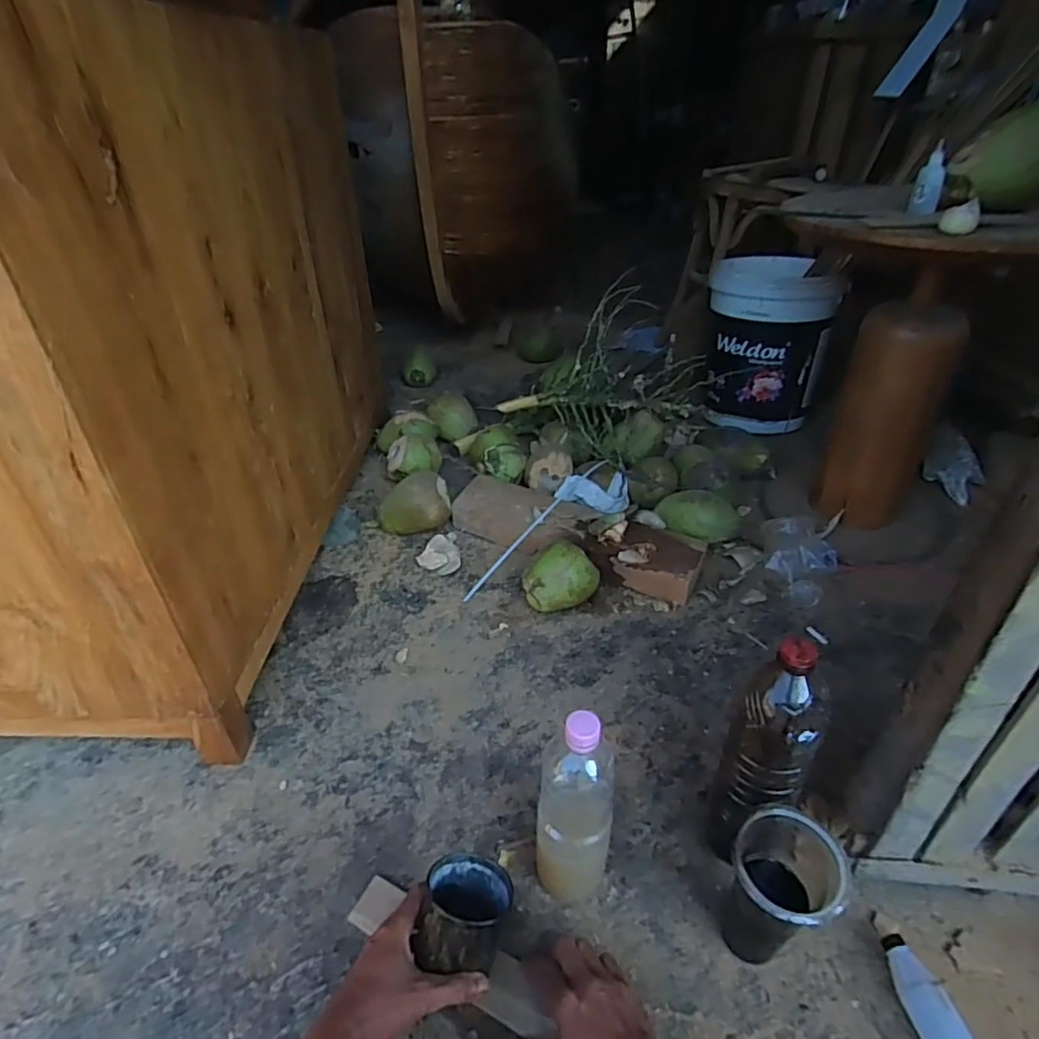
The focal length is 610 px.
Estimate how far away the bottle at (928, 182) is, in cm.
88.0
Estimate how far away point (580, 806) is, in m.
0.59
